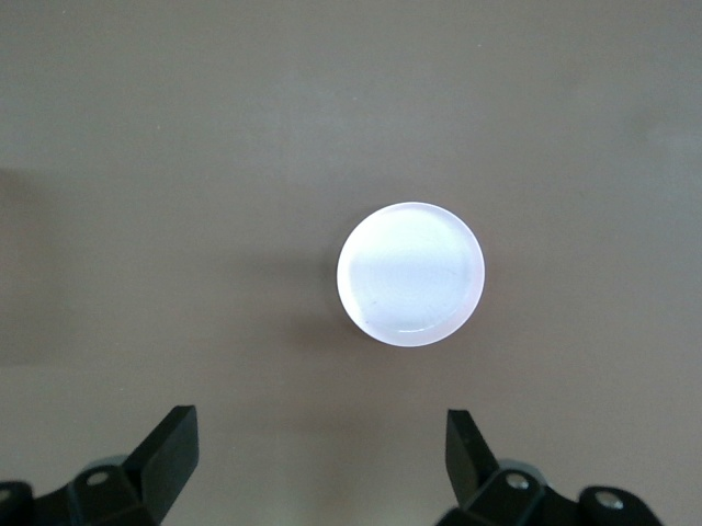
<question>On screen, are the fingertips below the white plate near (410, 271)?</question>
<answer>Yes.</answer>
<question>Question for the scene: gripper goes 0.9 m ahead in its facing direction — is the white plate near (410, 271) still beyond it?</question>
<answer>No.</answer>
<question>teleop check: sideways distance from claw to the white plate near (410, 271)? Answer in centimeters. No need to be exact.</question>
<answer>Right 9 cm.</answer>
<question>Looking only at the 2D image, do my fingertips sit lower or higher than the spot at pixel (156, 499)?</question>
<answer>Higher.</answer>
